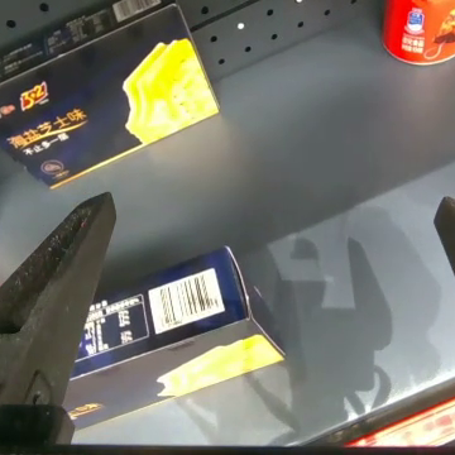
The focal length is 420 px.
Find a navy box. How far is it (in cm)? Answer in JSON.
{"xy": [95, 87], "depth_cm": 28.6}
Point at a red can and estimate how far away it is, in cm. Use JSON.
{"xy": [429, 24], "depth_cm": 28.7}
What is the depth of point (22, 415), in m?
0.06
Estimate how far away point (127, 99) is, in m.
0.30
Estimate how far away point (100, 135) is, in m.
0.32
